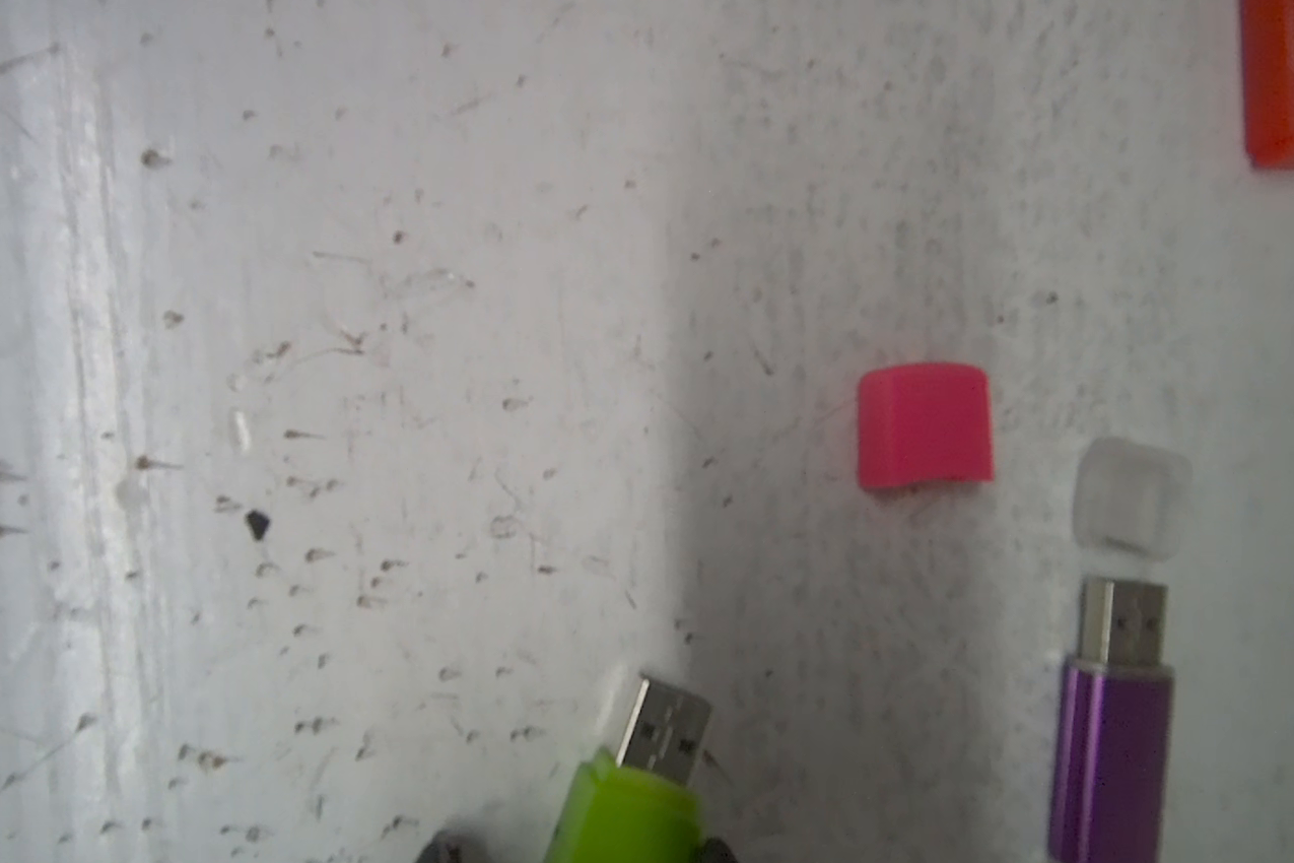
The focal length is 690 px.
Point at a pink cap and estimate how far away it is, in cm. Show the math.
Pixel: (924, 403)
Edge pixels: (857, 430), (990, 419)
Apparent size = sqrt((990 - 857)^2 + (430 - 419)^2) = 133 px
Actual size ≈ 2.0 cm
Distance = focal length * actual size / apparent size = 690 * 2.0 / 133 = 10.4 cm
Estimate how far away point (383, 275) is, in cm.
9.5
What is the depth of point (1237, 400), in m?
0.125
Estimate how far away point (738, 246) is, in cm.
10.5
